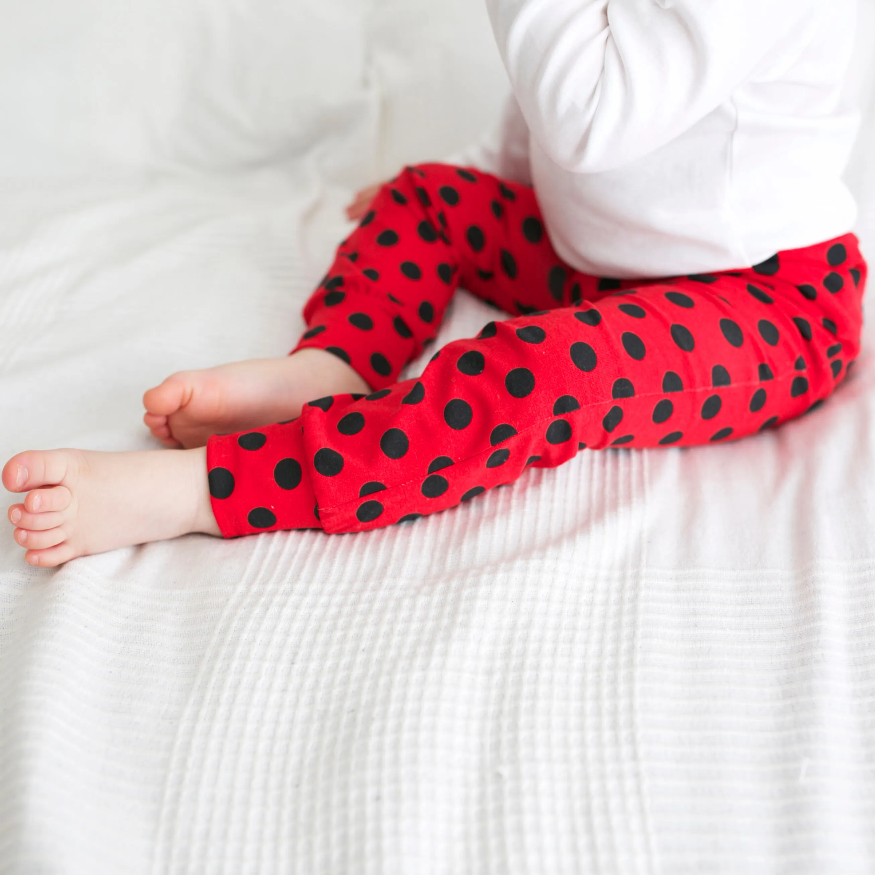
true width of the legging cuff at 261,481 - 6.5 centimeters.
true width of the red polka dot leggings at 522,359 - 17.2 centimeters.
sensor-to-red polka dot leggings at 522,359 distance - 65.9 centimeters.
